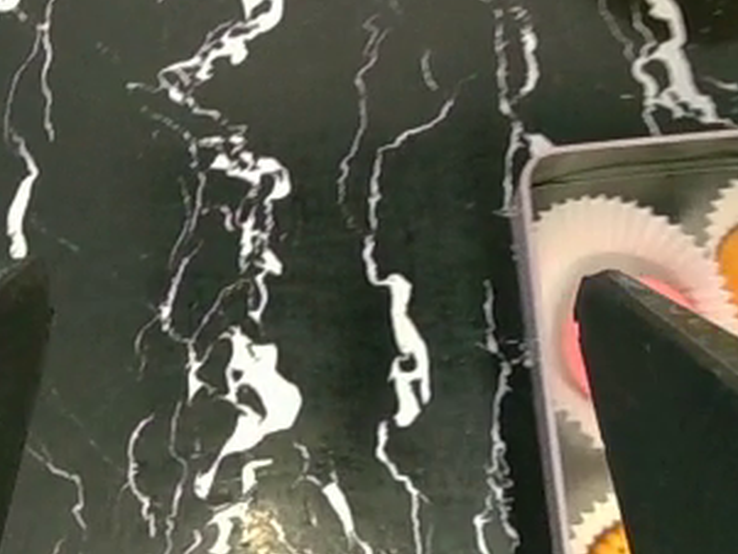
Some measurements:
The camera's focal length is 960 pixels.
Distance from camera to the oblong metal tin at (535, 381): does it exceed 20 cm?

yes

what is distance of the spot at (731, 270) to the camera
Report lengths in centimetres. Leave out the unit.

33

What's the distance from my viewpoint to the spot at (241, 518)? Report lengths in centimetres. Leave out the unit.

34

